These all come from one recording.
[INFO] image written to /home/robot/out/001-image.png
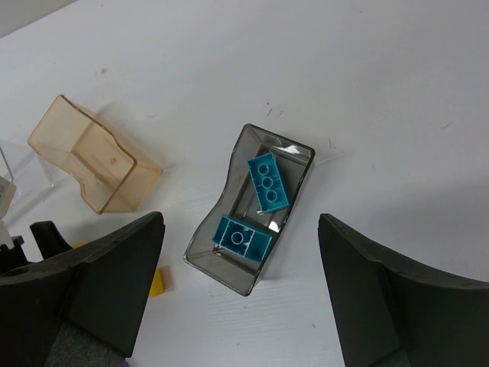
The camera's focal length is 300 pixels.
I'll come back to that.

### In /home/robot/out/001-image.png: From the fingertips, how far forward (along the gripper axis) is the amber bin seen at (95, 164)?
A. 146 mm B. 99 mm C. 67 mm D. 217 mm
D

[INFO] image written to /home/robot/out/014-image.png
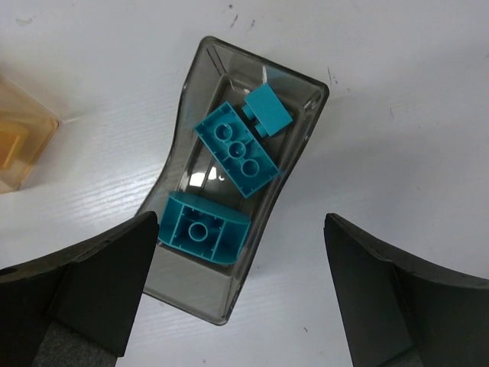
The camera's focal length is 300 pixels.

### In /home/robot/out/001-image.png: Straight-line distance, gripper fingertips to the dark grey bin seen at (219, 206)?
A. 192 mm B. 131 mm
A

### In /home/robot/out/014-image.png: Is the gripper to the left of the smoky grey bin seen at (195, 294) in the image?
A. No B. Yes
A

